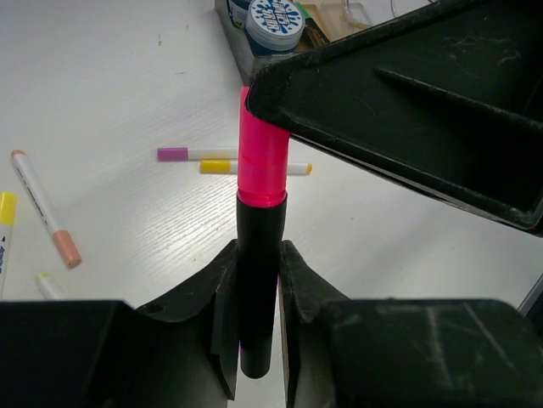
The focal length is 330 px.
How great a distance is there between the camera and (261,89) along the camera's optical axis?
0.290 ft

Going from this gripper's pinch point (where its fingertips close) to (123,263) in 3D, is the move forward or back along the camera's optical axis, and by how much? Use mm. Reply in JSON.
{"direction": "forward", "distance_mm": 146}

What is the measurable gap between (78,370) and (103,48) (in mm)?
439

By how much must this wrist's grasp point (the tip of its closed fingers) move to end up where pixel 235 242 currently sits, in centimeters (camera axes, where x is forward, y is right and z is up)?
(-1.6, -1.0, 0.3)

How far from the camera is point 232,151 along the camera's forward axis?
0.35m

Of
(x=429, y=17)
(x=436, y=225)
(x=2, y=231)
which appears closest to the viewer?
(x=429, y=17)

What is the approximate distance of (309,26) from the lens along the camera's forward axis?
0.40 m

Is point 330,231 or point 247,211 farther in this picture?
point 330,231

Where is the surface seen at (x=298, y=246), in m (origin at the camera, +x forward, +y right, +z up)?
(0.341, 0.025, -0.039)

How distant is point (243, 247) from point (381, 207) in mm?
295

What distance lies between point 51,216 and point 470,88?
32.6 cm

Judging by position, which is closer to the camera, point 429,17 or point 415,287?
point 429,17

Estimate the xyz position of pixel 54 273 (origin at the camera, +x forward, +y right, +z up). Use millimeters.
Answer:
(280, -187, -55)

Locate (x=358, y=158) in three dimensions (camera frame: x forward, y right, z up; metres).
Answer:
(0.089, 0.023, 0.013)

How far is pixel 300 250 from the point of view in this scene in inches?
13.39

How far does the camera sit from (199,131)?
366 millimetres

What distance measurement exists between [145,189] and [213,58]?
19.4cm

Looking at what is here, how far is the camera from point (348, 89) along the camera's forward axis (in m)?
0.09

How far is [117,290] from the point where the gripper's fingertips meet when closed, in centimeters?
19.7

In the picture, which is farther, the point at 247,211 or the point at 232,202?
the point at 232,202

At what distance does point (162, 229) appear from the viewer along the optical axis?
0.32 m

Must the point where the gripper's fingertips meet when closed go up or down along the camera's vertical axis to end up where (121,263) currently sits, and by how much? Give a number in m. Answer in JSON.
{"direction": "down", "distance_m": 0.033}

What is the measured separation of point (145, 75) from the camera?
1.238 ft

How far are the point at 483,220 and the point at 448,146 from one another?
15.40 inches

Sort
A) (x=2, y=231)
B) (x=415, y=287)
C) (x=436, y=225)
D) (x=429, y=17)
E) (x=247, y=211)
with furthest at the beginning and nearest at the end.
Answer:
(x=436, y=225) → (x=415, y=287) → (x=2, y=231) → (x=247, y=211) → (x=429, y=17)

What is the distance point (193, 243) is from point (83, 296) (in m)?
0.10

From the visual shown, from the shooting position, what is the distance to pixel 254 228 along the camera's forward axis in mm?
116
